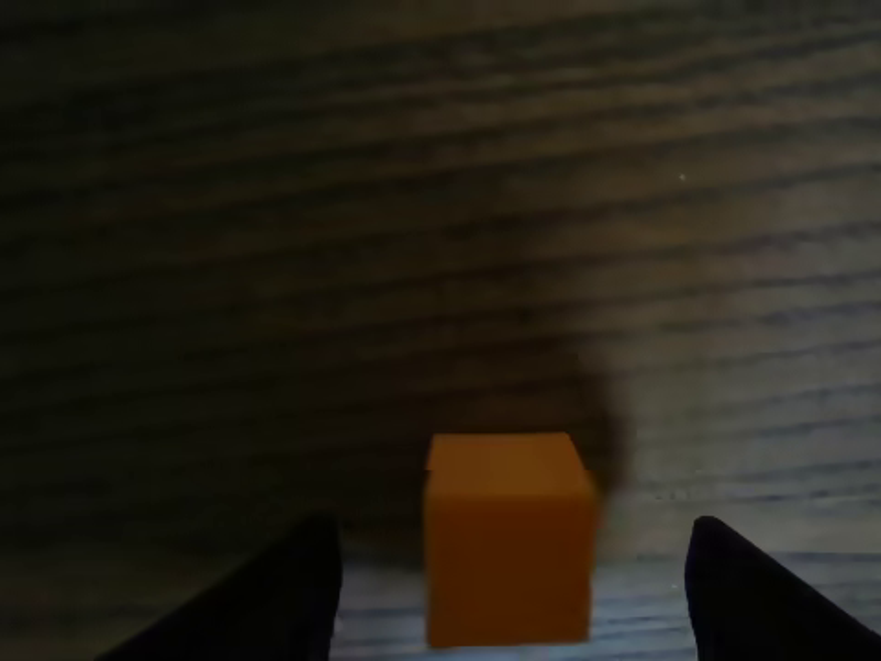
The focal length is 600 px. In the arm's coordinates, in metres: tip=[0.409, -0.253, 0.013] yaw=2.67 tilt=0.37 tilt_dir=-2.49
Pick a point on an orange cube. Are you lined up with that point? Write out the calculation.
Orange cube: at (505, 524)
Where the gripper would land: (507, 552)
Offset right in the picture ~ -0.001 m
Offset up in the picture ~ 0.007 m
Picture right, in the arm's axes = (cos(yaw), sin(yaw)) = (cos(2.67), sin(2.67)) = (-0.891, 0.454)
Picture up, in the arm's axes = (-sin(yaw), cos(yaw)) = (-0.454, -0.891)
Move = offset right * picture right + offset up * picture up = -0.001 * (-0.891, 0.454) + 0.007 * (-0.454, -0.891) = (-0.002, -0.007) m
Goal = tip + move = (0.409, -0.253) + (-0.002, -0.007) = (0.407, -0.260) m
Distance to move = sqrt((-0.002)**2 + (-0.007)**2) = 0.007 m
Lined up (within 0.02 m)? 0.007 < 0.02, so yes
